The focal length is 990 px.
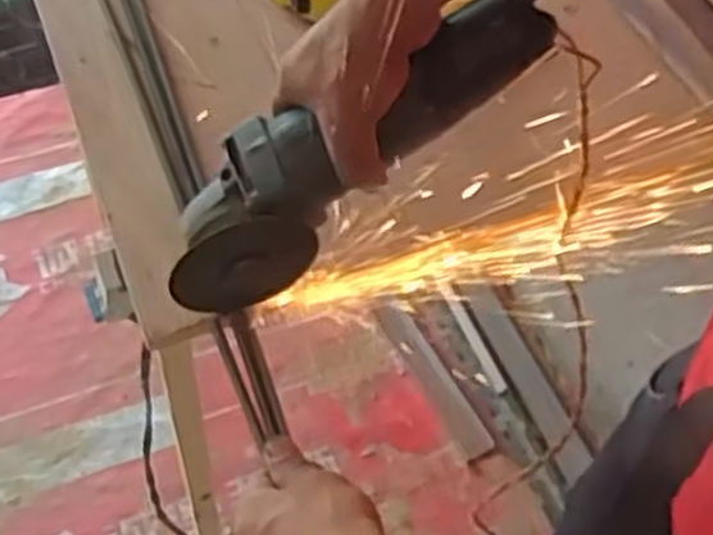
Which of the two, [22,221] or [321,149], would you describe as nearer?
[321,149]

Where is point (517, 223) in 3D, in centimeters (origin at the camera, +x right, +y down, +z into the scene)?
(11.4, -3.1, 70.6)

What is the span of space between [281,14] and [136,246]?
10.29 inches

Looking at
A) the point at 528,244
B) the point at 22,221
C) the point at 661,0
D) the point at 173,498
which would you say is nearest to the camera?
the point at 528,244

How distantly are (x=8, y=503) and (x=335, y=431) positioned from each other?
48.3cm

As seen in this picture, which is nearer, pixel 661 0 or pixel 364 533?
pixel 364 533

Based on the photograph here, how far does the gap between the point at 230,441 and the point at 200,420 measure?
0.055 metres

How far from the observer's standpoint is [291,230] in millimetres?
604

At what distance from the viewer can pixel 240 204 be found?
1.960 feet

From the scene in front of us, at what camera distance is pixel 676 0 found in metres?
0.799

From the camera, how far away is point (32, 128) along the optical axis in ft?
5.917

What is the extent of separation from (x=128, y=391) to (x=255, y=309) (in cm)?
93.4

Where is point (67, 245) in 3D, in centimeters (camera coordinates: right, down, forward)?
(-49.4, -3.8, 167.9)

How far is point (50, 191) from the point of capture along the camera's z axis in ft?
5.707

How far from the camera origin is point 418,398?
158.1 centimetres

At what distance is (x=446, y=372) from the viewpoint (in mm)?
1611

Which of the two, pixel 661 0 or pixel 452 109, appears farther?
pixel 661 0

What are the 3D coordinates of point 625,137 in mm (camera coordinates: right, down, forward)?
(194, -94, 721)

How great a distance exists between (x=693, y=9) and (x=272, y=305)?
16.79 inches

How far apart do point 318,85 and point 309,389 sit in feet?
3.448

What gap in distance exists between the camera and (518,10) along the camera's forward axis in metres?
0.570

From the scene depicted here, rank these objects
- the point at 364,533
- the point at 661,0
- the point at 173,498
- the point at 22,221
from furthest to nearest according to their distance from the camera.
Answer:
the point at 22,221
the point at 173,498
the point at 661,0
the point at 364,533

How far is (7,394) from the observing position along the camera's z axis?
150.2cm
